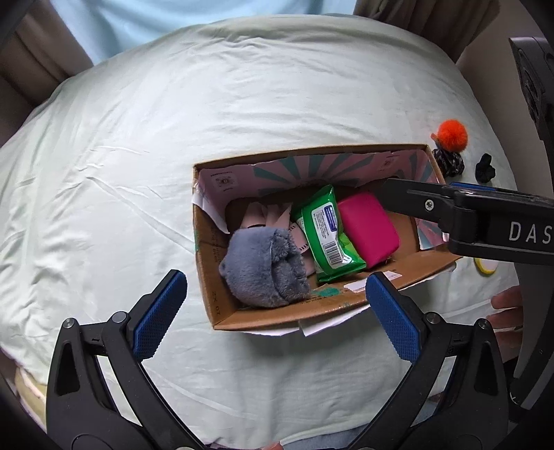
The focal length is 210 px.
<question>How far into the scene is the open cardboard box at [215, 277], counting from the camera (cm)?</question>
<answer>21 centimetres, roughly.</answer>
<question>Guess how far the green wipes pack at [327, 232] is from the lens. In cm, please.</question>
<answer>That's 25 centimetres.</answer>
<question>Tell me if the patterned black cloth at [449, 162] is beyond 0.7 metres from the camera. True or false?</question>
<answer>false</answer>
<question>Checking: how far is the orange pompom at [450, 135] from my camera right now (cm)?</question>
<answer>About 30 centimetres from the camera.</answer>
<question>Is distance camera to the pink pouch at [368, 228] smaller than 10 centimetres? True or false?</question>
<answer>false</answer>
